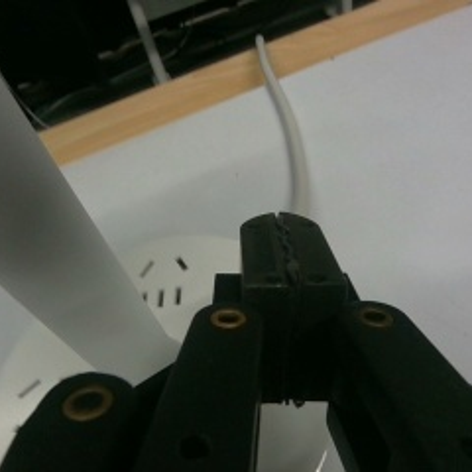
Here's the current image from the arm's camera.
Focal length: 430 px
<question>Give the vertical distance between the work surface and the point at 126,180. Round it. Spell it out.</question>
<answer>zero centimetres</answer>
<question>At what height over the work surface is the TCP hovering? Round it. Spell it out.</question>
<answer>six centimetres</answer>
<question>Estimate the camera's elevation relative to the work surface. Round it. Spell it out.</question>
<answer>fifteen centimetres</answer>
